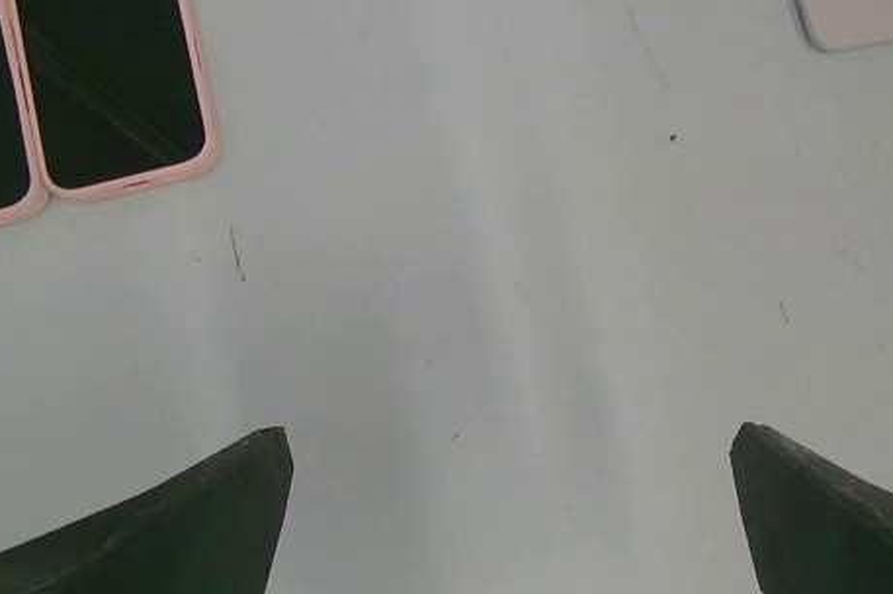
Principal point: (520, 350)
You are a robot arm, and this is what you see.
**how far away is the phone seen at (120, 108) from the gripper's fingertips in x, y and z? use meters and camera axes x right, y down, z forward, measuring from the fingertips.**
(-0.170, -0.121, 0.175)

